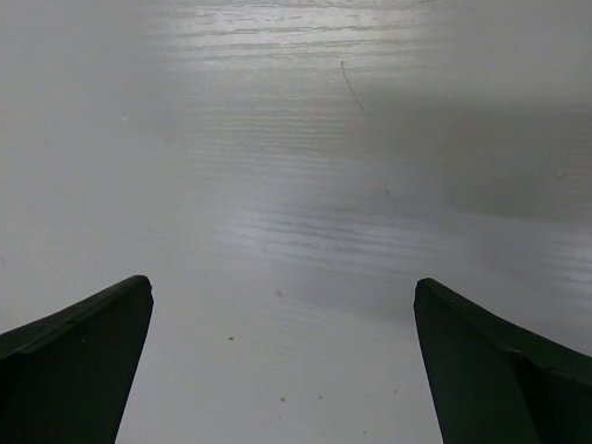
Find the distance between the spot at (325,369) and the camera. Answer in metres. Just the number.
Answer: 0.226
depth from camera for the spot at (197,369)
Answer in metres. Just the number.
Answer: 0.259
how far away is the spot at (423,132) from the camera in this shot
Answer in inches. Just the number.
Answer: 6.6
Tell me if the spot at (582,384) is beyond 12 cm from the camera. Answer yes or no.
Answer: no
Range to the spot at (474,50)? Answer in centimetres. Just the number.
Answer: 15.1
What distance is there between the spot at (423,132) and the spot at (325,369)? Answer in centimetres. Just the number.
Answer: 12.5
